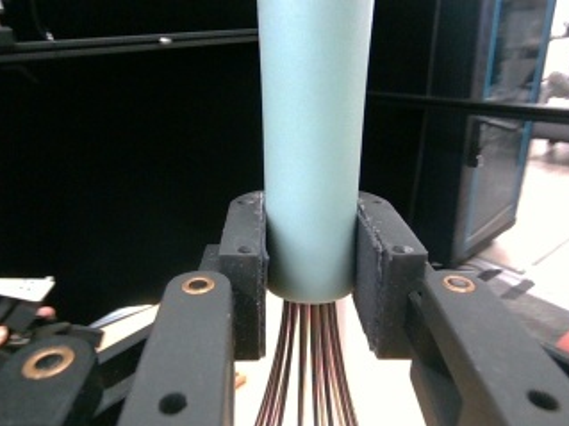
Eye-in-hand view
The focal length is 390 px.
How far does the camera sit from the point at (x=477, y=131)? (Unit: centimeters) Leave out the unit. 139.4
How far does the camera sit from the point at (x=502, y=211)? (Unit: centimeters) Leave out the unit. 190.7
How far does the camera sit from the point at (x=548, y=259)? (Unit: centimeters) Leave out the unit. 177.1
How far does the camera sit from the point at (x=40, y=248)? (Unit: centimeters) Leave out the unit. 106.5
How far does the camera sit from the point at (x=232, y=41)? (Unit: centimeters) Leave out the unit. 117.2
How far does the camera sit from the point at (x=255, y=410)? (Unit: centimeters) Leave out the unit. 40.3
